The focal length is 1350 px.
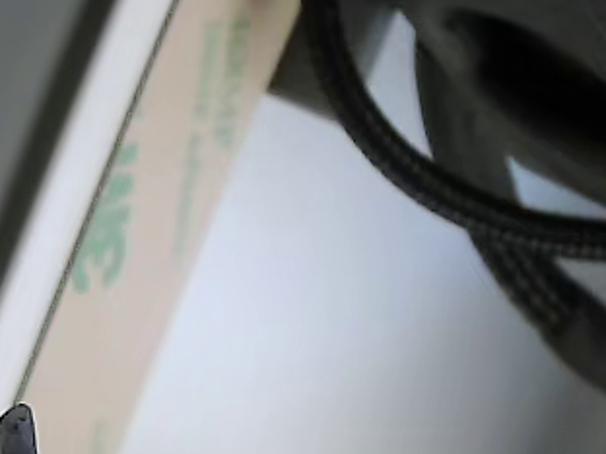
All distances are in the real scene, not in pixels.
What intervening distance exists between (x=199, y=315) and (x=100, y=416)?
0.098ft

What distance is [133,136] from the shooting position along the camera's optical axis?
20.4 cm

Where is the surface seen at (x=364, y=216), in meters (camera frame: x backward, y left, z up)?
(-0.288, -0.013, 0.002)

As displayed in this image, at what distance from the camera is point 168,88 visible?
0.207 meters

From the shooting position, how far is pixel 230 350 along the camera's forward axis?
263 millimetres

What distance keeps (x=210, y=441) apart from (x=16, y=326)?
81mm

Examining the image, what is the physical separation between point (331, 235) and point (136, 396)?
0.206 ft

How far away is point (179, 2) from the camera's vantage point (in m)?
0.201

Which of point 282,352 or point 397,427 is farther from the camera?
point 397,427

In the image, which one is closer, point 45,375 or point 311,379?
point 45,375

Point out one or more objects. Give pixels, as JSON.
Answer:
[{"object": "printed film strip", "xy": [164, 198]}]

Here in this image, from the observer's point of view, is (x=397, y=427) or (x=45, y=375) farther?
(x=397, y=427)

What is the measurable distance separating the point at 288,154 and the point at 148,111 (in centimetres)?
5.0

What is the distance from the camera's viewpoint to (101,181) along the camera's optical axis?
0.204 metres

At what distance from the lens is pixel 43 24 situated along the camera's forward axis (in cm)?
18.0

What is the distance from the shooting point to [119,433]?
0.235 metres

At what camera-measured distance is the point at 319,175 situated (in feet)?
0.868

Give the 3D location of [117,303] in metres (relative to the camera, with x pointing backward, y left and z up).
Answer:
(-0.219, 0.030, -0.012)
